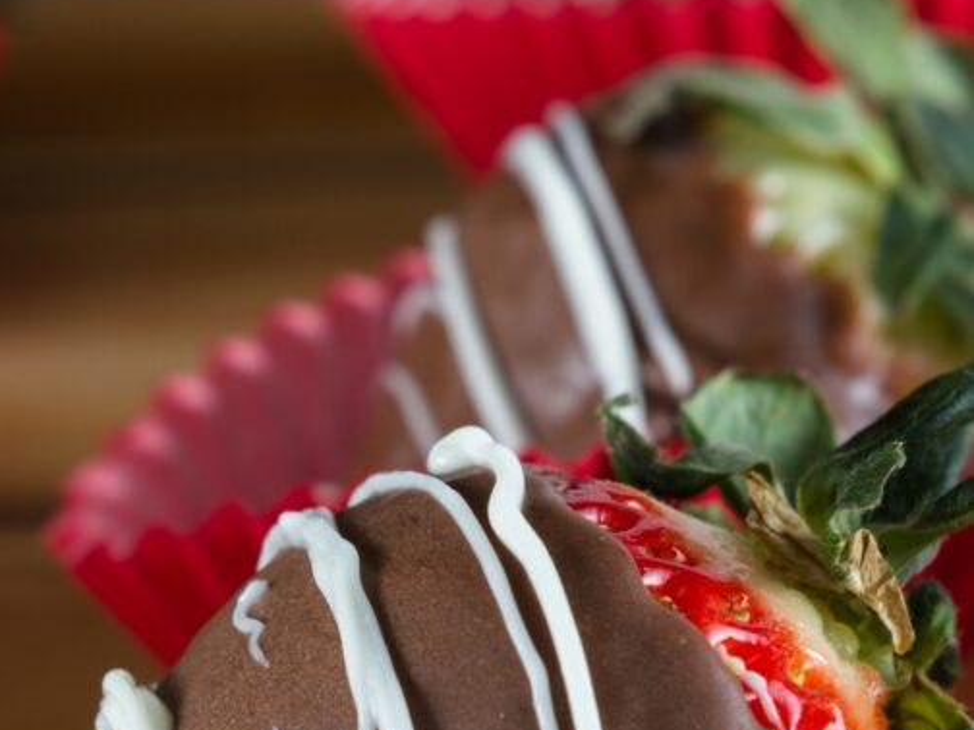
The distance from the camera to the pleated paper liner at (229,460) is 29.3 centimetres.
